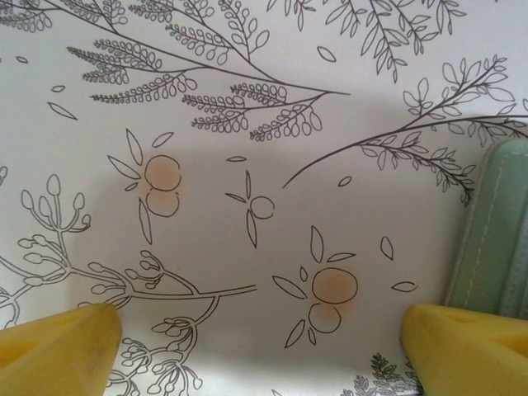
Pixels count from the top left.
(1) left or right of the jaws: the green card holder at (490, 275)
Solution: Right
